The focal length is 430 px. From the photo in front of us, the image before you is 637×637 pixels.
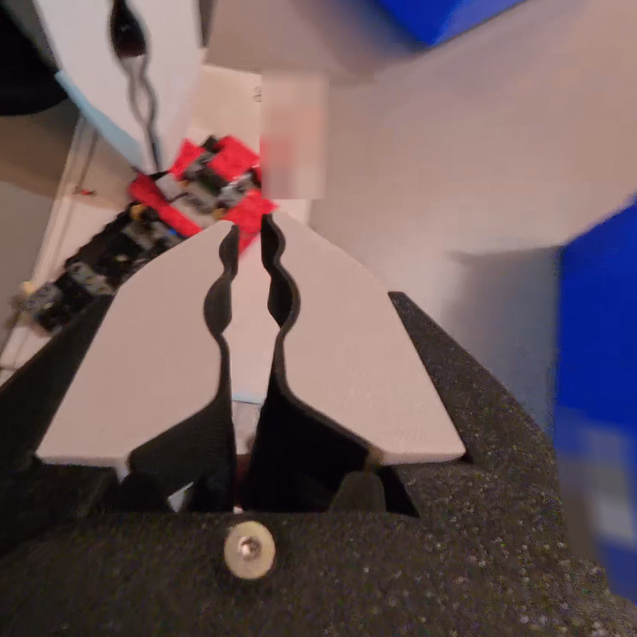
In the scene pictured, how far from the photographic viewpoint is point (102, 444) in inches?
2.54

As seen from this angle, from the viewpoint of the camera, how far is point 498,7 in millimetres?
282

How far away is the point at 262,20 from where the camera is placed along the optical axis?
0.25 m

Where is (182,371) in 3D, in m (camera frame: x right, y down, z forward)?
(-0.025, 0.009, 0.076)

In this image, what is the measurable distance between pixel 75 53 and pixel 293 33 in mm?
163

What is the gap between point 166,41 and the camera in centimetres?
15.4

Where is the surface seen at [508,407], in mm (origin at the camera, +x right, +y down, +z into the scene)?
(30, 13, 79)

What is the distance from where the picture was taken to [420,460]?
7.0 cm

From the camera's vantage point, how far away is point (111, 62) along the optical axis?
0.15 m

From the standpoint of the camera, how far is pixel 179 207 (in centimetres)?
19.9

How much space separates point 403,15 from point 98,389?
300 millimetres

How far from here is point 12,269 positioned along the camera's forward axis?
18.5cm

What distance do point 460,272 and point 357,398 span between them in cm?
20.0

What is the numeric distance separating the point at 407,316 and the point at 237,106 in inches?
7.92

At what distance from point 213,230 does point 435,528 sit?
8.4 centimetres

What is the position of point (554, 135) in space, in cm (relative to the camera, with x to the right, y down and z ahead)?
(15.7, -12.7, 30.0)

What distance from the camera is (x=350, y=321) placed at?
9.0 cm
